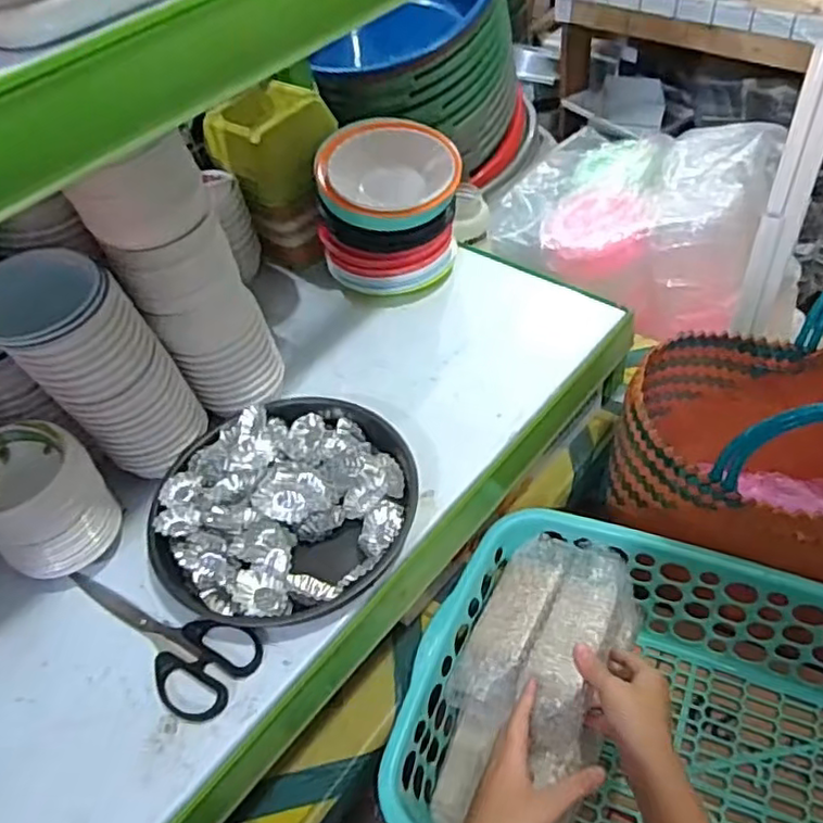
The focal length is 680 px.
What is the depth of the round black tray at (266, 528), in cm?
56.7
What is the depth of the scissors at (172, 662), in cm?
51.6
